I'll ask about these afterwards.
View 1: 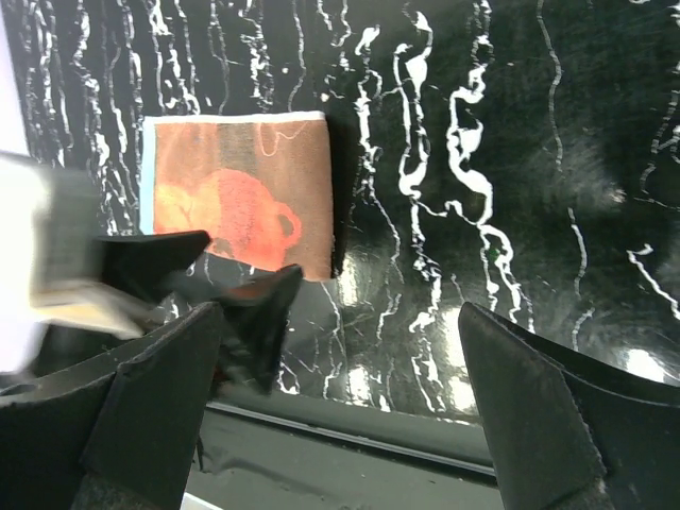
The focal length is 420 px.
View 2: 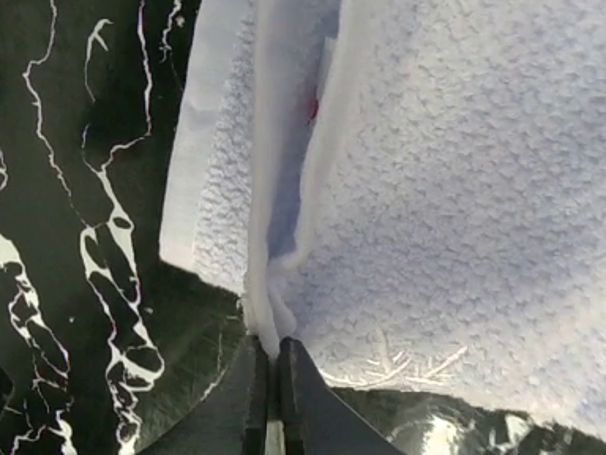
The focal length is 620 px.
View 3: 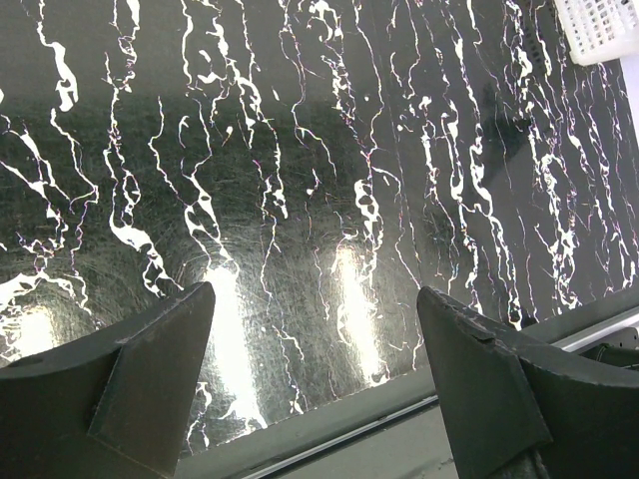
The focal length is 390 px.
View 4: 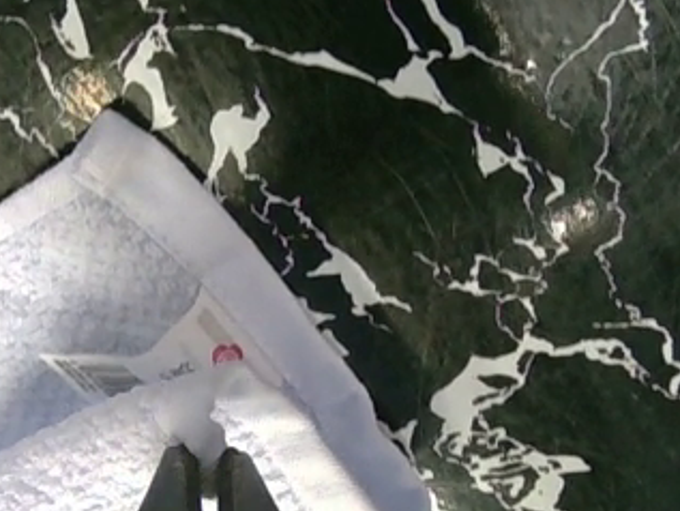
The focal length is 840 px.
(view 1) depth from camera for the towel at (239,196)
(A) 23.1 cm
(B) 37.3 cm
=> (B)
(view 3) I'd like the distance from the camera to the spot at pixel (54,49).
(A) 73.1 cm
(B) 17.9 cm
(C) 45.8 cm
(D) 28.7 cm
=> (D)
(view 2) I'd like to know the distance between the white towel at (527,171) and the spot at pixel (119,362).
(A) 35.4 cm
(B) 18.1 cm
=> (B)
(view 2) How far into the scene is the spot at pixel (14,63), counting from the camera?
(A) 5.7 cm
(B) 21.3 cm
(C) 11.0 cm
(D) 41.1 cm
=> (B)
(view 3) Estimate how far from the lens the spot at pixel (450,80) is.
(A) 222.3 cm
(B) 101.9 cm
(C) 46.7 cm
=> (C)
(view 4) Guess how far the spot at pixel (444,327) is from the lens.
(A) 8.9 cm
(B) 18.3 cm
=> (B)
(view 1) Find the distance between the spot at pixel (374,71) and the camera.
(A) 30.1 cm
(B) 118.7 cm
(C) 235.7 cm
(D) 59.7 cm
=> (A)
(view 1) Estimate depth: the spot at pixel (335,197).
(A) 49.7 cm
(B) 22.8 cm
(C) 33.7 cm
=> (C)
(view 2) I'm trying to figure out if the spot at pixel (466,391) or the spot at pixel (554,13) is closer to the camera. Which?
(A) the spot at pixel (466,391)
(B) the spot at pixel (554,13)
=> (B)
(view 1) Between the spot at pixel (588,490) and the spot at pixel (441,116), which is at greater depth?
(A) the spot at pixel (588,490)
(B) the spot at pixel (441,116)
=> (B)
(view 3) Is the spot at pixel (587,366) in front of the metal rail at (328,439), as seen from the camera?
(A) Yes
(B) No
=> (A)
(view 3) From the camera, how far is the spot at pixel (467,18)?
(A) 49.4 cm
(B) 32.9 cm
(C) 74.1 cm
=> (A)
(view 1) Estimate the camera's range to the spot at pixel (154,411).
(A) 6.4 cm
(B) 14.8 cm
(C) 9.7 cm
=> (C)
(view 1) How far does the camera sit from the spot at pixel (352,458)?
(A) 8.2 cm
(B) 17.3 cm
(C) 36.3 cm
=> (C)
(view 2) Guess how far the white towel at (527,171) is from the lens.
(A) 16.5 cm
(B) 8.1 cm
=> (A)
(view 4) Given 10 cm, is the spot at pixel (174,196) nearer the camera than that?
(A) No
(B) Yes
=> (A)
